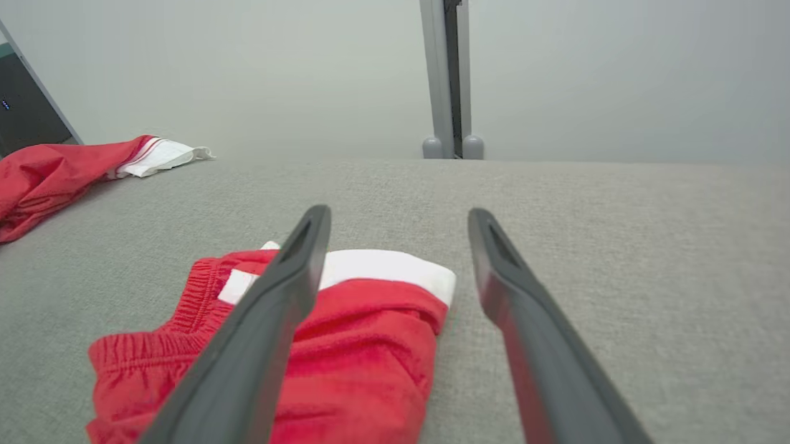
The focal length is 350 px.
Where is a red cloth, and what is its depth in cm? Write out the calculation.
Pixel: (42, 177)
Opposite edges: (16, 151), (52, 213)
Apparent size = sqrt((52 - 16)**2 + (213 - 151)**2) = 72 px
Physical size ~ 8.1 cm
Depth = focal length * physical size / apparent size = 350 * 8.1 / 72 = 39.4 cm
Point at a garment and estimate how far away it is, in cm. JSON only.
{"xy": [358, 379], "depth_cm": 14.9}
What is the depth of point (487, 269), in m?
0.085
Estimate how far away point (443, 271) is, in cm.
20.3
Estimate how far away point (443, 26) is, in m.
0.568
